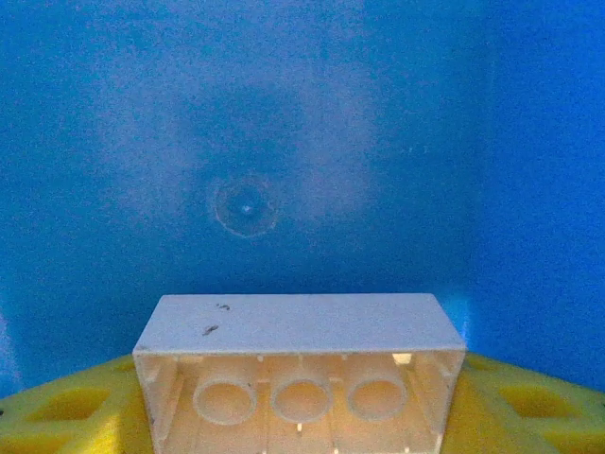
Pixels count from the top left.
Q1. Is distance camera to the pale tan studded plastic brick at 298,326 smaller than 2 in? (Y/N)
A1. N

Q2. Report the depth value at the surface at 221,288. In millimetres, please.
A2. 100 mm

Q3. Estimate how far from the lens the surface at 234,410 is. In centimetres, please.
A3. 7.5 cm

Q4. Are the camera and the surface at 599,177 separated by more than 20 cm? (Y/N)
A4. N

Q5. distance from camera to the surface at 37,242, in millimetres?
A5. 91 mm

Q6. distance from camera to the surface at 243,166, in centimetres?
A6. 9.3 cm

